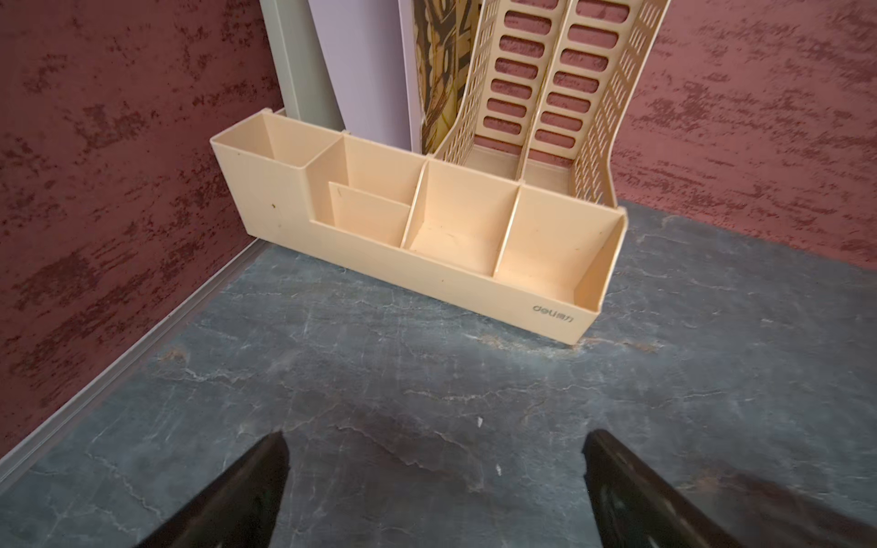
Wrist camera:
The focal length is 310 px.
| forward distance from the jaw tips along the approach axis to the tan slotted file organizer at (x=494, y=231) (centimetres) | 20.3 |
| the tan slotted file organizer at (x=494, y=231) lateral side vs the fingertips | right |
